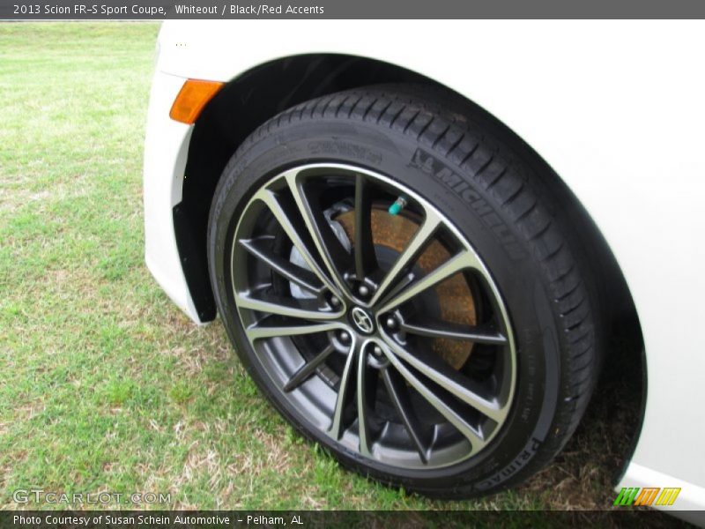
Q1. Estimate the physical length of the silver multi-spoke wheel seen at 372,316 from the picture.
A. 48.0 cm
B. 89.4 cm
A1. A. 48.0 cm

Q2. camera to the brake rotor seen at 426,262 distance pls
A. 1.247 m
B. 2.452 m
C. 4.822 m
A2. A. 1.247 m

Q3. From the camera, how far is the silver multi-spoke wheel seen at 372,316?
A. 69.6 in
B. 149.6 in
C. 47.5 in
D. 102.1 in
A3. C. 47.5 in

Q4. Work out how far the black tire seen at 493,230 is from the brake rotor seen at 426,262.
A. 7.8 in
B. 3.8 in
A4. A. 7.8 in

